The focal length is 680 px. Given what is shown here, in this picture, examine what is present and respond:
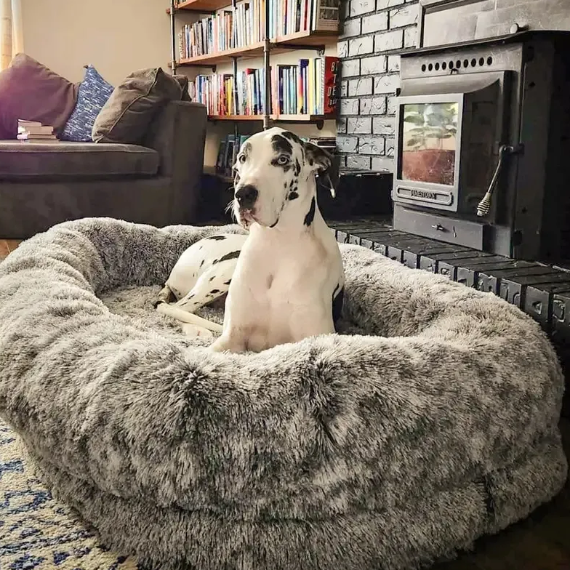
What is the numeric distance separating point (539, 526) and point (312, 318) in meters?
0.72

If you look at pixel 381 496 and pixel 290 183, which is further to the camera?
pixel 290 183

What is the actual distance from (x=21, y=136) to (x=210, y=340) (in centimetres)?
345

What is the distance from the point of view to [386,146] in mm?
3423

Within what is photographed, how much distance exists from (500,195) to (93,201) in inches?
110

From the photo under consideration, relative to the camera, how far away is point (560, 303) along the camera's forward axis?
5.63 feet

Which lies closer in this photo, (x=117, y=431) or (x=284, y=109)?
(x=117, y=431)

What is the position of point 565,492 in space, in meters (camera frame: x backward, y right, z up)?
(-1.46, 0.61, -0.45)

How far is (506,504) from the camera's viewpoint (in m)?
1.30

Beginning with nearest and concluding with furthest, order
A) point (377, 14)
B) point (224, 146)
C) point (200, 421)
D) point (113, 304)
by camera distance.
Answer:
point (200, 421), point (113, 304), point (377, 14), point (224, 146)

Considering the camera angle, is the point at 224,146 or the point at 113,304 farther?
the point at 224,146

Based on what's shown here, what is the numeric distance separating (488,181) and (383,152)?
4.29 ft

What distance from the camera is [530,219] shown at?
6.92 feet

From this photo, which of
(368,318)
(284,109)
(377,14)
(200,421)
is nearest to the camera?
(200,421)

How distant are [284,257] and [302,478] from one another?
2.51 ft

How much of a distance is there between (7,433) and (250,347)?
0.66m

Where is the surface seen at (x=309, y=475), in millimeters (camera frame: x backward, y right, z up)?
(-1146, 41, -324)

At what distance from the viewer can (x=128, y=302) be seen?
2.46 m

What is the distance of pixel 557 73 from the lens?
202 cm

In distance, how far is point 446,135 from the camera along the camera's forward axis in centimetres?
236

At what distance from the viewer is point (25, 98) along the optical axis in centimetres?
504

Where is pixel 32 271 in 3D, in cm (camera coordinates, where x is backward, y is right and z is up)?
(-194, -73, 4)

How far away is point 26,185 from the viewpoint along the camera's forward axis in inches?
161
